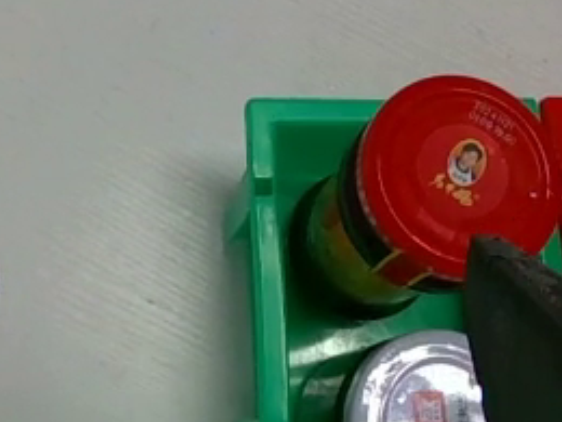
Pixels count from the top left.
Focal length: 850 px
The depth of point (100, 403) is 0.36 meters.
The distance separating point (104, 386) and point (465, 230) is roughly 0.18 meters.
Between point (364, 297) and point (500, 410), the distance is 0.20 meters.
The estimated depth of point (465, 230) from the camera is 0.26 meters.
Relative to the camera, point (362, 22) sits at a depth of 0.43 meters.
